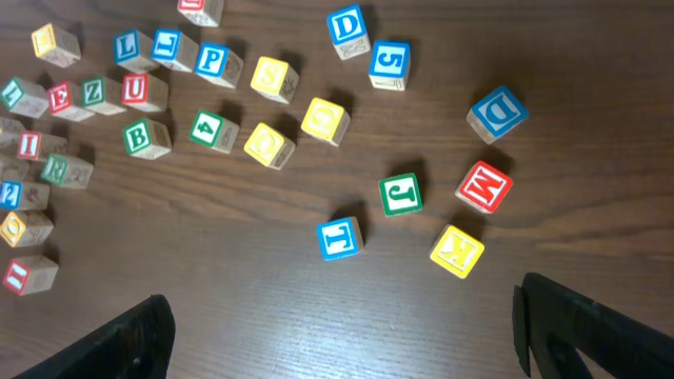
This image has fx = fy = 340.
**Question:** A person stands in front of the camera, facing it. Which of their hands, left or right, is farther from the yellow block at (x=457, y=251)?
**Answer:** right

**Question:** Which side of the yellow block at (x=457, y=251) do I nudge, right or left, so it ends up farther from the middle of the image?
**Answer:** left

